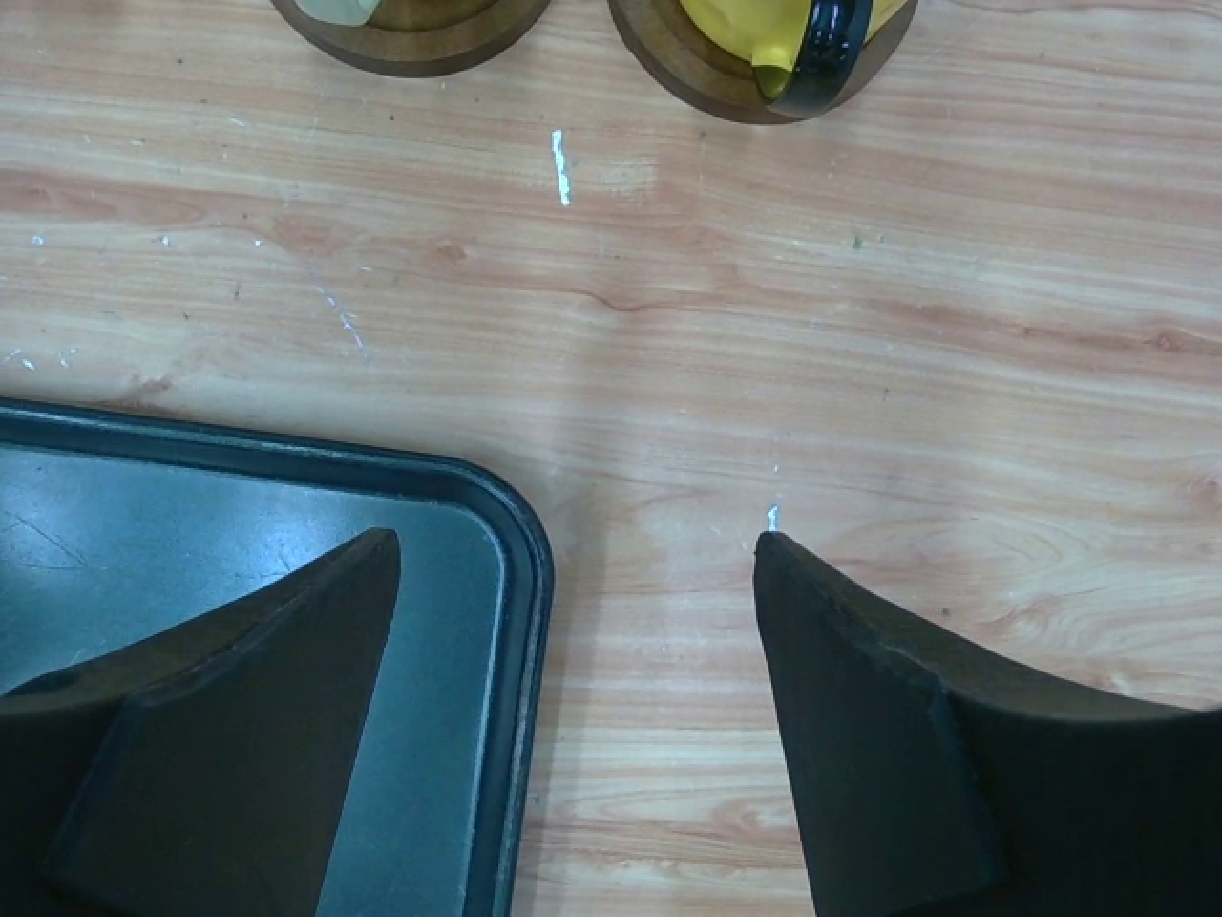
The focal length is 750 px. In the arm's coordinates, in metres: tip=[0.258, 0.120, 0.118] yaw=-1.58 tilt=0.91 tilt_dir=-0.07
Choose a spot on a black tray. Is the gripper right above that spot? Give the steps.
Black tray: at (138, 524)
Going straight down, the gripper lands at: (559, 523)
Error right in the image ≈ -0.137 m
Error up in the image ≈ 0.000 m
Image right, in the arm's axes = (cos(yaw), sin(yaw)) = (cos(-1.58), sin(-1.58)) = (-0.009, -1.000)
Image up, in the arm's axes = (-sin(yaw), cos(yaw)) = (1.000, -0.009)
Move = error right × image right + error up × image up = -0.137 × (-0.009, -1.000) + 0.000 × (1.000, -0.009) = (0.001, 0.137) m
Target = tip + move = (0.258, 0.120) + (0.001, 0.137) = (0.259, 0.257) m
Distance to move = √(0.001² + 0.137²) = 0.137 m
Lined up (within 0.02 m)? 0.137 ≥ 0.02, so no
